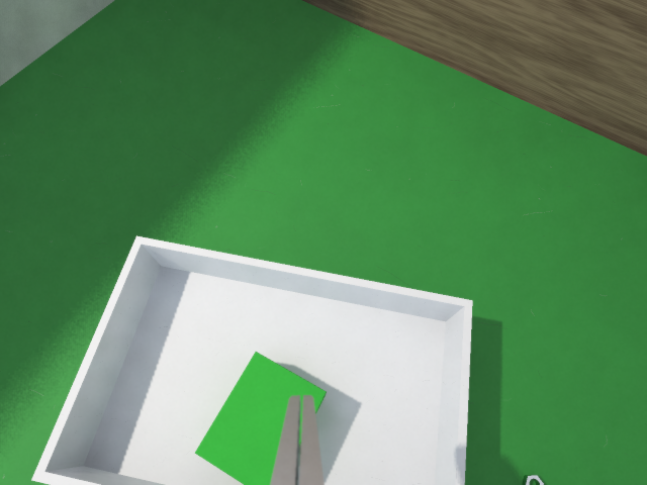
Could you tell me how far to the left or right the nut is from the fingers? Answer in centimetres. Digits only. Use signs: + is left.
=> -13.0
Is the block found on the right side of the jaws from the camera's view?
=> no
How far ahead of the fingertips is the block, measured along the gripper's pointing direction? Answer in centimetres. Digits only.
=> 4.8
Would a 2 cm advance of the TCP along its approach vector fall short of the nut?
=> yes
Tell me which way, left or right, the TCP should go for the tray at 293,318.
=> left
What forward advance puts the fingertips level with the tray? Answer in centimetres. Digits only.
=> 12.1
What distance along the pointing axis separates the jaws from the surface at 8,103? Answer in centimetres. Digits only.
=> 28.7
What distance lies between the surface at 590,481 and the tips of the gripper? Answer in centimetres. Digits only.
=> 22.6
